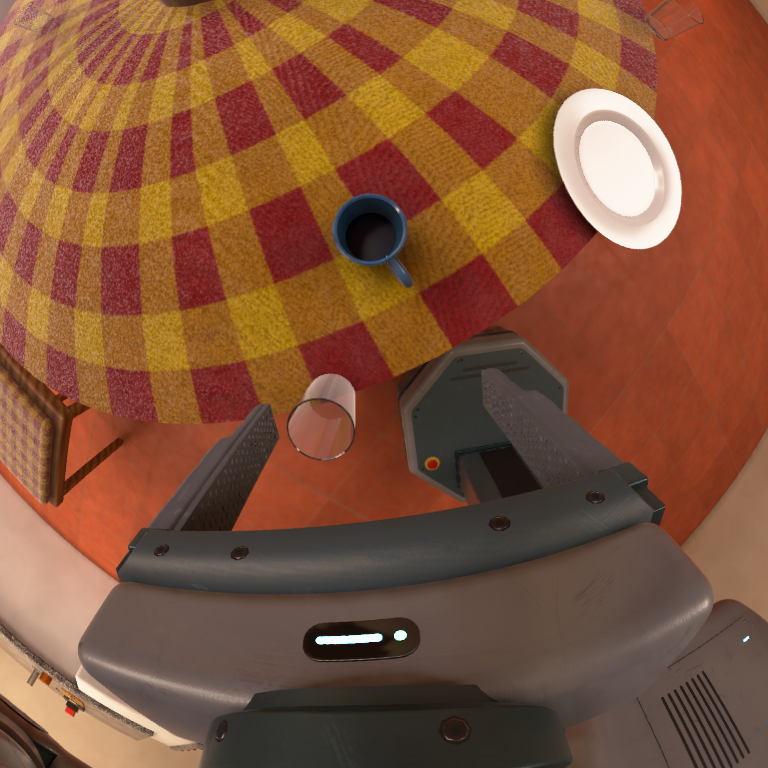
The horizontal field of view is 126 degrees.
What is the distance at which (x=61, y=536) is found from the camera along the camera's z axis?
1540 mm

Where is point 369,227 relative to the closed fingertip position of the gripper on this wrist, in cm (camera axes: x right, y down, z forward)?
(-1.2, -19.1, 16.1)

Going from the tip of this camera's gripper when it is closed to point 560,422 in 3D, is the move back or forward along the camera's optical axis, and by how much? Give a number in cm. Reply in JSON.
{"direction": "back", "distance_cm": 8.5}

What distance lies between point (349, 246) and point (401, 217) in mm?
94

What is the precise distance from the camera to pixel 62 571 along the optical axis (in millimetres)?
1361

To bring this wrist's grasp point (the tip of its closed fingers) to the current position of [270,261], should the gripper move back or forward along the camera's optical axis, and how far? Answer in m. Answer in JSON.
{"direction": "forward", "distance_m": 0.174}

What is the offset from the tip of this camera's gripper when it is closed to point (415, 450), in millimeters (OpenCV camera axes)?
(101, 191, 845)

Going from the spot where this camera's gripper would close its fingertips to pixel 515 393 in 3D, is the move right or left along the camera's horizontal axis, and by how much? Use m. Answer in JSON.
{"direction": "right", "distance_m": 0.067}

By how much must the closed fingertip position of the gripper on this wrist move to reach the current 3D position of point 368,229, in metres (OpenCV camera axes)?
(-0.014, -0.188, 0.161)

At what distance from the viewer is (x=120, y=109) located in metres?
0.290

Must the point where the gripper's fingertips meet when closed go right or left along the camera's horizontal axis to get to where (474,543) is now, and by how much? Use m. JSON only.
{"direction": "right", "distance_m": 0.022}

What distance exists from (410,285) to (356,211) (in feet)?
0.332

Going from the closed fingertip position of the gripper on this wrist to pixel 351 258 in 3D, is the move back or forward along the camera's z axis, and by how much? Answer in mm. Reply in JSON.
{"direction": "forward", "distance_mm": 101}

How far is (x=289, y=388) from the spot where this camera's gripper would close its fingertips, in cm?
25.3

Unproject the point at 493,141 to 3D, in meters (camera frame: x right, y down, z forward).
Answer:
(0.134, -0.296, 0.340)

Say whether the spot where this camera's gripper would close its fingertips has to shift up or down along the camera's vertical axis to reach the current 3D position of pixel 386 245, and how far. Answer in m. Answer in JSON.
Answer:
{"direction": "up", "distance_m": 0.171}

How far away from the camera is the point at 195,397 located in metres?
0.433

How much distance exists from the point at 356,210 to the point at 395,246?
0.189 ft

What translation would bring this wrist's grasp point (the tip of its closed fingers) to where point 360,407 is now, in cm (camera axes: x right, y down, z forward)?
(-8.3, 7.4, 107.5)

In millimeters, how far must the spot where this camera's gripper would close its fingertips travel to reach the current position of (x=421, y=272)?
238
